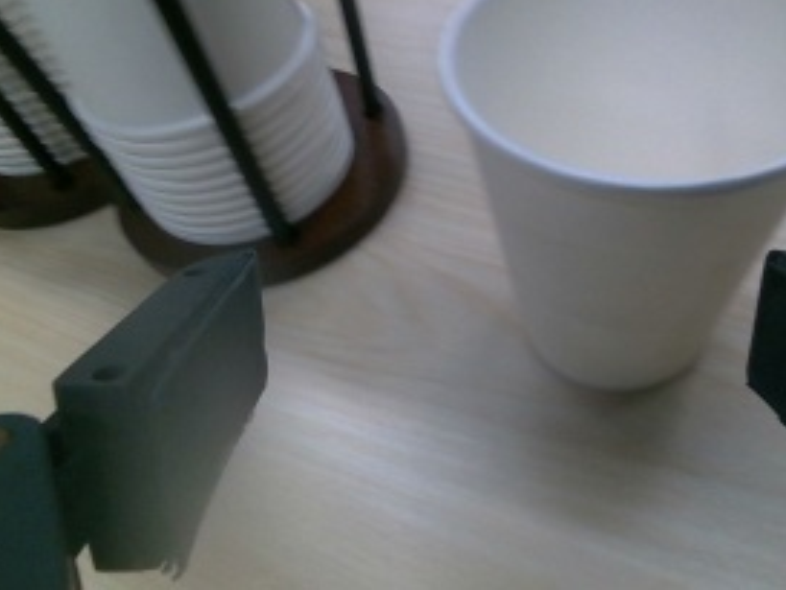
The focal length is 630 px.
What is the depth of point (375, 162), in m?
0.221
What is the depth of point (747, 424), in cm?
15.7
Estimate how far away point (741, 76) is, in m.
0.137
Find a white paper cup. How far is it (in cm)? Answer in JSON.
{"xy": [660, 67], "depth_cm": 14.7}
